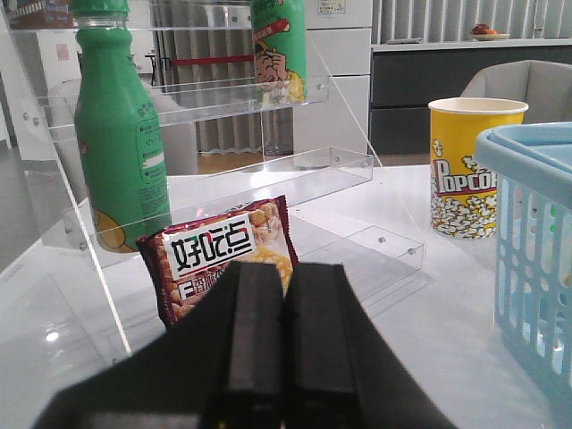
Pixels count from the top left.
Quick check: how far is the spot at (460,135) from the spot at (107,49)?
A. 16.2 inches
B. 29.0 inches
A.

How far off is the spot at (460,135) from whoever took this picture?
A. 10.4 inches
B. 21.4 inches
B.

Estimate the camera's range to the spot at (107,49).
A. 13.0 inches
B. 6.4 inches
A.

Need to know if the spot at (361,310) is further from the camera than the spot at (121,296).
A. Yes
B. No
B.

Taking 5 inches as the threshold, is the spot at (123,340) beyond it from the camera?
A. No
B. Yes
B.

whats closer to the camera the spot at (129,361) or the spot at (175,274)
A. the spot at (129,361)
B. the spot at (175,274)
A.

